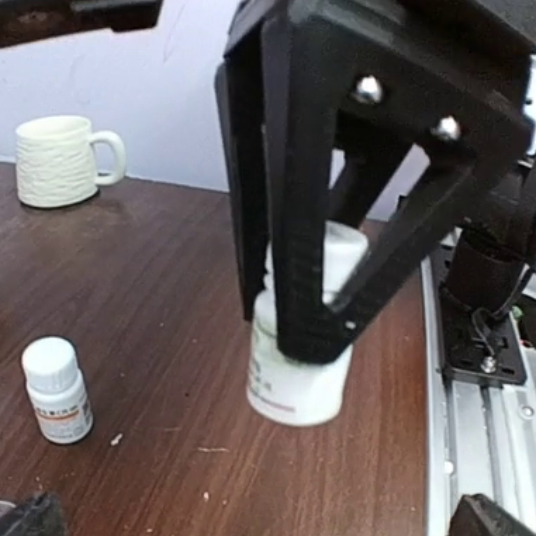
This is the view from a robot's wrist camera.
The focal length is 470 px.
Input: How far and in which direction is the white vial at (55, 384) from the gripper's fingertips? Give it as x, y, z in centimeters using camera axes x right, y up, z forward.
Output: (-10.5, 0.0, 13.6)
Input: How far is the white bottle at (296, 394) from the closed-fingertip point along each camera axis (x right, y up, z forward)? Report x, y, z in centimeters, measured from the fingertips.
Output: (0.9, 2.4, 2.8)
